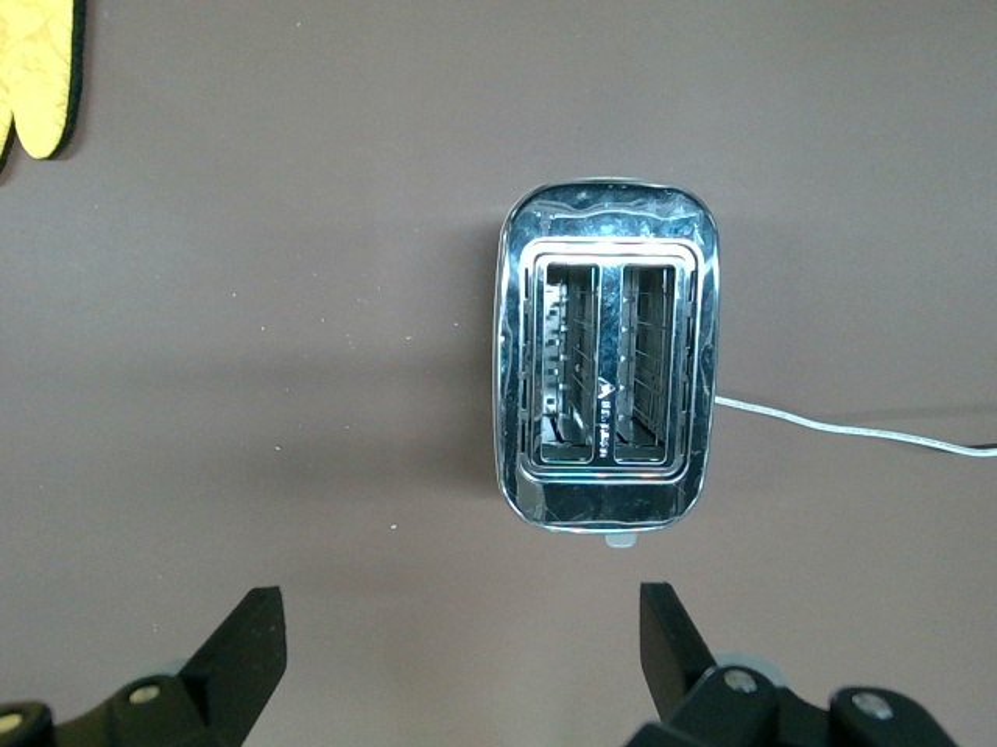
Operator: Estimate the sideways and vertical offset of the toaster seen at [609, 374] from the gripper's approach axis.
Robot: Right 3.5in, up 1.2in
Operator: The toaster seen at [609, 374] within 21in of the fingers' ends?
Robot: Yes
